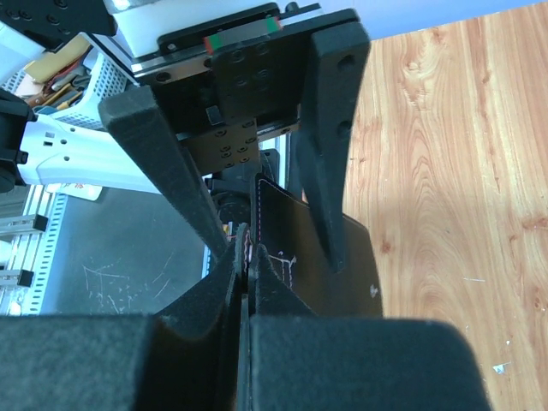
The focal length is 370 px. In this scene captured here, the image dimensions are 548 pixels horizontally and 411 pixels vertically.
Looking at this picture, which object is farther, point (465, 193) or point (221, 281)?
point (465, 193)

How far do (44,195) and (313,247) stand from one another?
2.435 ft

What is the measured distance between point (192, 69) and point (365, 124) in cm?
44.5

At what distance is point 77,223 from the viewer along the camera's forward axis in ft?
2.271

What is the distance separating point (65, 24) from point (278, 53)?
5.10 inches

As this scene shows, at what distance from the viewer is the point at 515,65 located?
0.499 metres

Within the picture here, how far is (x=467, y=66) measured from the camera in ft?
1.720

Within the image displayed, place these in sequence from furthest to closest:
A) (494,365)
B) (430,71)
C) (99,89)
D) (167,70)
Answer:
(99,89), (430,71), (494,365), (167,70)

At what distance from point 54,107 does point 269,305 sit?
800mm

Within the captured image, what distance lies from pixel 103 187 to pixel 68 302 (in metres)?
0.217

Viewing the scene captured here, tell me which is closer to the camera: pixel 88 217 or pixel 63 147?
pixel 63 147

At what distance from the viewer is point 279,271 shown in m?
0.177

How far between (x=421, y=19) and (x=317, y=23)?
53.8 centimetres

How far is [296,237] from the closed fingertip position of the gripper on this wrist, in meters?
0.053

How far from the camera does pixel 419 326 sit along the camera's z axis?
3.4cm

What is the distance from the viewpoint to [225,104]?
0.162m

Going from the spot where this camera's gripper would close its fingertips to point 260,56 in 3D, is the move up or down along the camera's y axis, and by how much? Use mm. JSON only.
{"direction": "up", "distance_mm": 76}

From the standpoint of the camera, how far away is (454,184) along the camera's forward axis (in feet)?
1.556

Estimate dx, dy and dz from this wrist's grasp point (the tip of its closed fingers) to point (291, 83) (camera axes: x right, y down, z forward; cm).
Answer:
(1.8, -7.3, 1.5)

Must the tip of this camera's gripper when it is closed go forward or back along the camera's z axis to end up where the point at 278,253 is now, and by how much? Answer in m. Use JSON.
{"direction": "forward", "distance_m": 0.033}

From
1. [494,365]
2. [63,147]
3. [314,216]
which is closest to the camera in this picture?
[314,216]

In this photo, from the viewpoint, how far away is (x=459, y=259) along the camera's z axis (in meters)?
0.442

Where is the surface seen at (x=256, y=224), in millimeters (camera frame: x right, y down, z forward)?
(-9, 9, 179)

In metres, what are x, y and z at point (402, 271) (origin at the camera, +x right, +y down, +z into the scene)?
(0.158, 0.081, 0.460)

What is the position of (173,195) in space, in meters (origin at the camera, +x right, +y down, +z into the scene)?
(-0.045, -0.004, 0.163)

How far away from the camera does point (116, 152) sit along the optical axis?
0.383m

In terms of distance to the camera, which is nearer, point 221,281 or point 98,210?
point 221,281
